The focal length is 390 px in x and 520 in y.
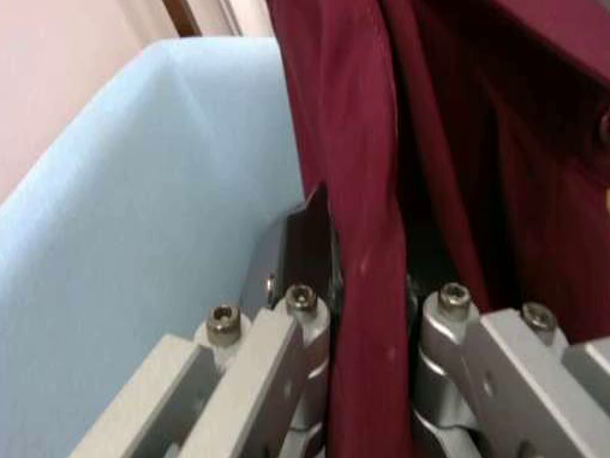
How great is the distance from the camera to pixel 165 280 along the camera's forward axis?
0.65 meters

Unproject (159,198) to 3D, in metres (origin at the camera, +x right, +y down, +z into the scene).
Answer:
(-0.248, -0.038, 0.667)

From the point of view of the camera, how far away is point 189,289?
69.2 centimetres

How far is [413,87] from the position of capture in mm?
118

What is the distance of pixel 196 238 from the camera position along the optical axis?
28.72 inches

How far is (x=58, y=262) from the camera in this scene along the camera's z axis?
1.674 feet

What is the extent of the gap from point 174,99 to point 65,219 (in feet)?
0.93

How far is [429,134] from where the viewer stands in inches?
4.73

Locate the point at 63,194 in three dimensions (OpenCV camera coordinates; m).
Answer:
(-0.334, -0.036, 0.540)

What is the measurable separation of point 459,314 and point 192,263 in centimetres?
66.6

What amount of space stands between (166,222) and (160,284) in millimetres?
83

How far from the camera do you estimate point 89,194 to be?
56.1 centimetres

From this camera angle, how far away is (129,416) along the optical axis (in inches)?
2.77

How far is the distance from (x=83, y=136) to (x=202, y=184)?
22.5 centimetres

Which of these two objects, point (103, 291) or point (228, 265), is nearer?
point (103, 291)

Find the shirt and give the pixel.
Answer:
(459,79)
